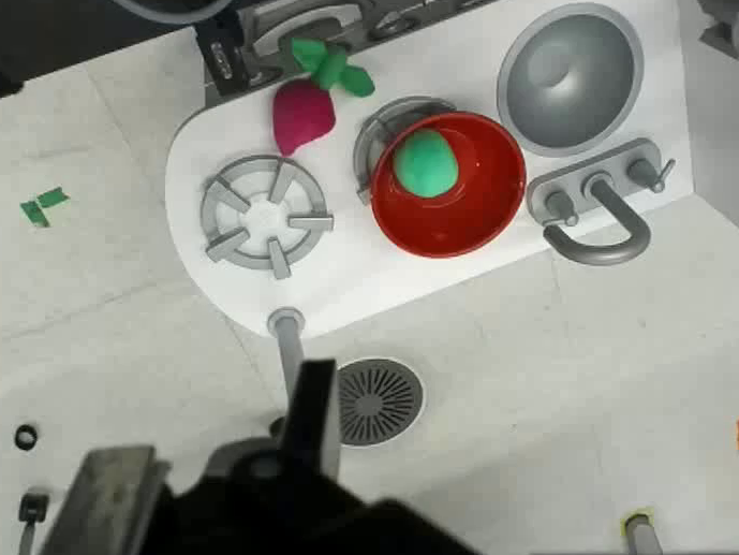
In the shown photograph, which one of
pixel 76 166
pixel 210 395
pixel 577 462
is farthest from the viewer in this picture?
pixel 577 462

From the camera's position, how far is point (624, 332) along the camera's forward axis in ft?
5.282

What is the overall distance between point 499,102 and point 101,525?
2.550ft

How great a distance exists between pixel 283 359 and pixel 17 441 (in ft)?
2.564

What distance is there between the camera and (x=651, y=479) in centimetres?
182.8

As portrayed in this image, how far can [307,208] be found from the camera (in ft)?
2.776

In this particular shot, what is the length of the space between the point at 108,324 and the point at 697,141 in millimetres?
975

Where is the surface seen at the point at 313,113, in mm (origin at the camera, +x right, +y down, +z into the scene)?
(-53, -158, 771)

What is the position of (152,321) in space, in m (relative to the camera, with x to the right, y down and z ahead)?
(-0.369, 0.076, 1.372)

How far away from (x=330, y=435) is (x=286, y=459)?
17mm

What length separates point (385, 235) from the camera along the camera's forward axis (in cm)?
82.2

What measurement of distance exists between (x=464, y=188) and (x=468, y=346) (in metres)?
0.763

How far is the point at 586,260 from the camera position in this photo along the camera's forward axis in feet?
2.675

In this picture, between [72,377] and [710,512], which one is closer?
[72,377]

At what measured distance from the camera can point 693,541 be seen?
1.966m

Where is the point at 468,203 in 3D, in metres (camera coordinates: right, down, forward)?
(0.108, -0.080, 0.855)

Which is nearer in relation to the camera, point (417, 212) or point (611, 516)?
point (417, 212)

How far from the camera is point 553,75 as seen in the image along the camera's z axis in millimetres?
837

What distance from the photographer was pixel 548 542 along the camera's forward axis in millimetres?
1883

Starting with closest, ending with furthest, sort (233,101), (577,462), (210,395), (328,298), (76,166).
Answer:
(233,101) → (328,298) → (76,166) → (210,395) → (577,462)

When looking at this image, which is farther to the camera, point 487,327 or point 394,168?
point 487,327

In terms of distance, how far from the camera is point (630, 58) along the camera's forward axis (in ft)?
2.701

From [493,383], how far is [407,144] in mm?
939
